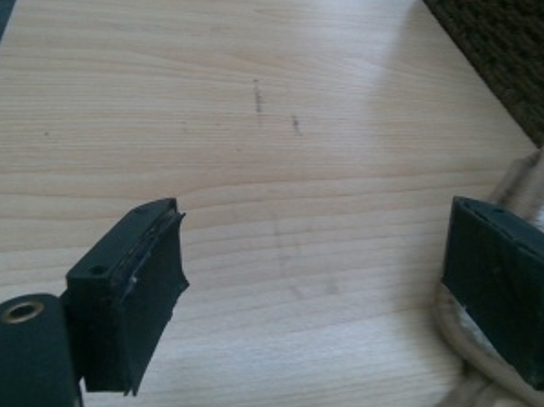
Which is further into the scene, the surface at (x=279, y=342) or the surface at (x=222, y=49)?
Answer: The surface at (x=222, y=49)
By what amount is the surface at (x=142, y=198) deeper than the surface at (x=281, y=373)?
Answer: 34 millimetres
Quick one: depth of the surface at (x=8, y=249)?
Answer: 163 millimetres
